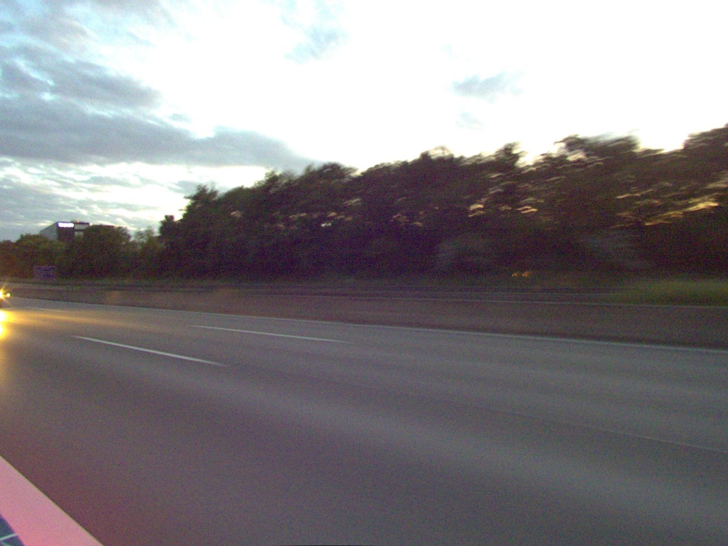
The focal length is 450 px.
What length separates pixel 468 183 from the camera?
4424 centimetres

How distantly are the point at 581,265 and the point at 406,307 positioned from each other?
25.6 metres

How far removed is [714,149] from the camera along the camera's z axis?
33771 millimetres

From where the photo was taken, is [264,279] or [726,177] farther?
[264,279]

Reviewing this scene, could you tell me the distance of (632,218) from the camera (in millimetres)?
34447

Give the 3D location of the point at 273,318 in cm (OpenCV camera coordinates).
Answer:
(-356, 174, 1758)

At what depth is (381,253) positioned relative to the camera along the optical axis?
1788 inches

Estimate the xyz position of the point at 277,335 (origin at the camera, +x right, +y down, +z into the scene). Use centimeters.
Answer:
(-233, 162, 1201)

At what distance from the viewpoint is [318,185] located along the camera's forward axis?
188 feet

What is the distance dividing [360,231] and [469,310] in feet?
115

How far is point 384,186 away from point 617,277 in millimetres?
23149

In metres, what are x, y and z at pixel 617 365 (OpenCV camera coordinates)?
(4.15, 1.48, 7.83)

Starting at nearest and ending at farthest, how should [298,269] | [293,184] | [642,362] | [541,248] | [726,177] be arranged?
1. [642,362]
2. [726,177]
3. [541,248]
4. [298,269]
5. [293,184]

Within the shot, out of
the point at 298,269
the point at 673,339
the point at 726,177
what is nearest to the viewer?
the point at 673,339

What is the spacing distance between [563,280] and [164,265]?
62579mm

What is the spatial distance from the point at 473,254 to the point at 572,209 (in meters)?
8.15

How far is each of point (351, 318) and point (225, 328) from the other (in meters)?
4.34

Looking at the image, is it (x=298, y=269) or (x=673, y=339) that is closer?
(x=673, y=339)

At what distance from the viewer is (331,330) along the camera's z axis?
13.2 m

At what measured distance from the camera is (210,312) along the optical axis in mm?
20879

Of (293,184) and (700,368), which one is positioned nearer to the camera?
(700,368)

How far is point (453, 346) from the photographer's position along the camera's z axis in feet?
32.2

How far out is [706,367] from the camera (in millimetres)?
7613
